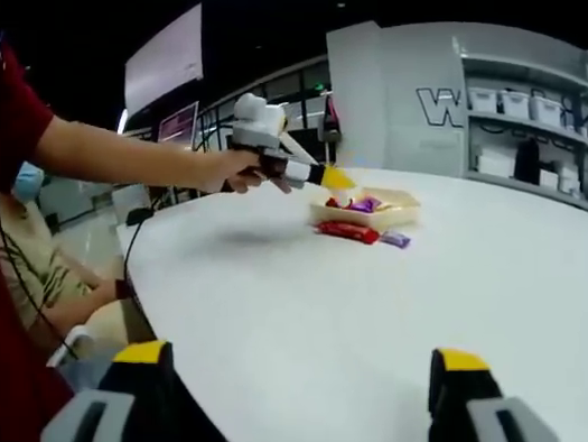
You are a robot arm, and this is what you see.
- tray (x, y): (407, 198)
- nearest to cam (point (421, 123)|point (421, 415)): point (421, 415)
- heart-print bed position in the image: not in the image
